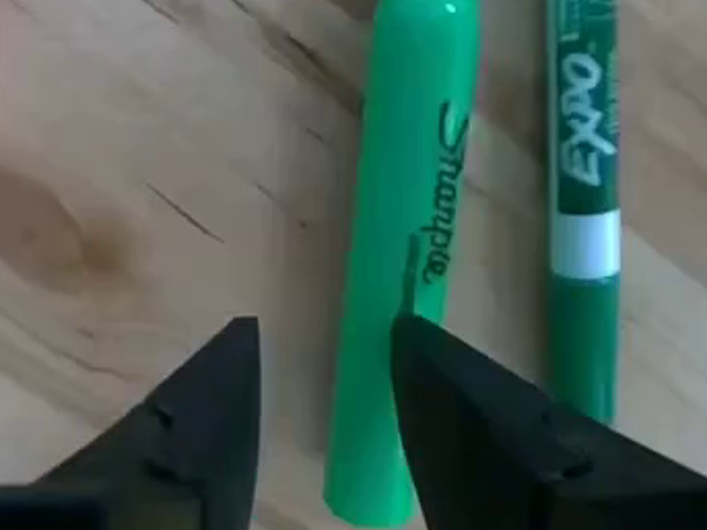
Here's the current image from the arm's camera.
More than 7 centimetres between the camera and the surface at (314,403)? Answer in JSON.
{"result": true}
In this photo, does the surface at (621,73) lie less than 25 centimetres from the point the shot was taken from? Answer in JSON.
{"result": true}
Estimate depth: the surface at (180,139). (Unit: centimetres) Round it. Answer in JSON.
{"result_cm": 11}
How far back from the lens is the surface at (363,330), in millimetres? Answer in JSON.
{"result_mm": 115}
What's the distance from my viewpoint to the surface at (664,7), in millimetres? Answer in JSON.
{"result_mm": 117}
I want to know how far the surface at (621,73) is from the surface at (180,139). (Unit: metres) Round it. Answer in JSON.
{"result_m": 0.08}
